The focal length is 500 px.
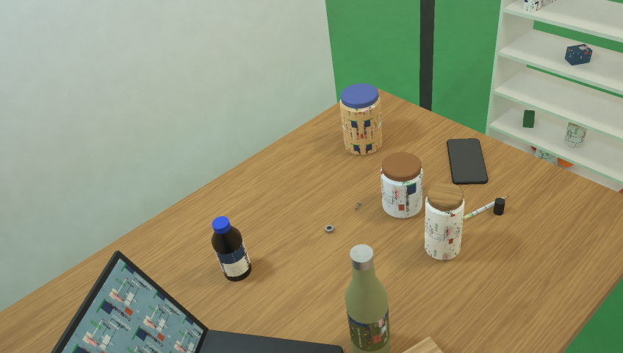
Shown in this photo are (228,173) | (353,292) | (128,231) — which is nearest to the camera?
(353,292)

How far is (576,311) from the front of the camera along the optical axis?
2.574 ft

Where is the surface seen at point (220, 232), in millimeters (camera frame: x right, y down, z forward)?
(-157, 95, 848)

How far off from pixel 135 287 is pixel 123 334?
2.69 inches

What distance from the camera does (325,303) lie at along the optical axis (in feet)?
2.816

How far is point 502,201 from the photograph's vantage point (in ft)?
3.081

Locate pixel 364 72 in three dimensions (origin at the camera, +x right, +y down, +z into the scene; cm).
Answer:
(31.0, -60.5, 288.1)

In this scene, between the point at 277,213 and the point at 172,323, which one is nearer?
the point at 172,323

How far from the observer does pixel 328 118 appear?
1277 mm

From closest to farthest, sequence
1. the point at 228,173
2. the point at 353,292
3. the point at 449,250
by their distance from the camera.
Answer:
the point at 353,292 → the point at 449,250 → the point at 228,173

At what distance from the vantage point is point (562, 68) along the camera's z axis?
1712 millimetres

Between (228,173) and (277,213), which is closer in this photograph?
(277,213)

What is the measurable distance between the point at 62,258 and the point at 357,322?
79.4 centimetres

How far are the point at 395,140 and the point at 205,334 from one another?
61.5 centimetres

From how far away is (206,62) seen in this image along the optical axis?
46.66 inches

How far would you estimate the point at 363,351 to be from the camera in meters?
0.742

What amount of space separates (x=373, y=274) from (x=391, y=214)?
1.120 feet

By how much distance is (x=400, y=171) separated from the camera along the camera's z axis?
91.8cm

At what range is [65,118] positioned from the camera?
102.0 cm

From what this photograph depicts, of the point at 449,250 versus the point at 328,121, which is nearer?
the point at 449,250

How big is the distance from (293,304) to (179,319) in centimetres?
19.4

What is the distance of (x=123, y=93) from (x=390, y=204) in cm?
62.1

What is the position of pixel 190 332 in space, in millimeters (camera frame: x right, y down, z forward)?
(-196, 252, 803)
